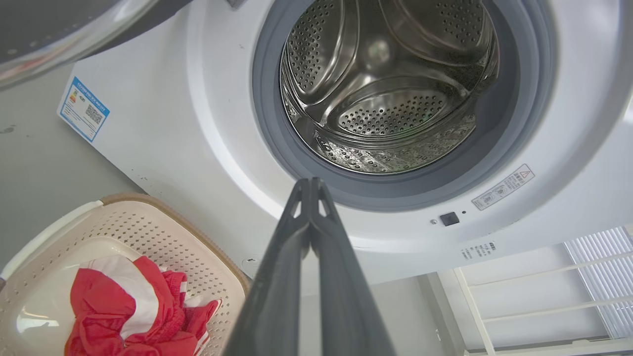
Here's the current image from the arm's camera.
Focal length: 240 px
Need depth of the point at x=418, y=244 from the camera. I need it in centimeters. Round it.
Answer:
41
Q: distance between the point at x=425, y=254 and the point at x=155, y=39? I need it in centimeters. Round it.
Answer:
50
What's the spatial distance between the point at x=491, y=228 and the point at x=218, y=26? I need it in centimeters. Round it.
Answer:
46
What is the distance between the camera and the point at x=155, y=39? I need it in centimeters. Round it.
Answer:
30
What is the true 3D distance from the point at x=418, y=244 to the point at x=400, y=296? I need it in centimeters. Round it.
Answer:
98
